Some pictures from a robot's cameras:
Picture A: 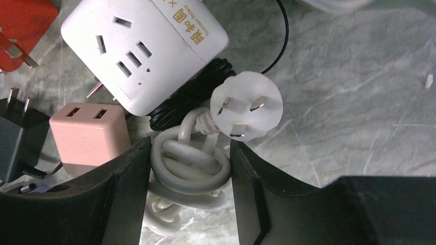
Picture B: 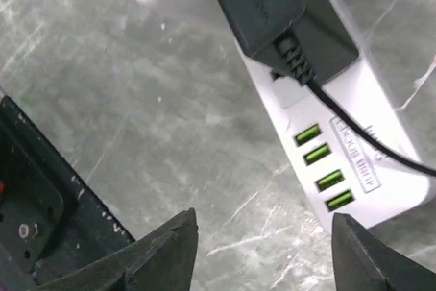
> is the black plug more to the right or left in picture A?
left
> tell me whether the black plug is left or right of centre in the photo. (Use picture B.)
right
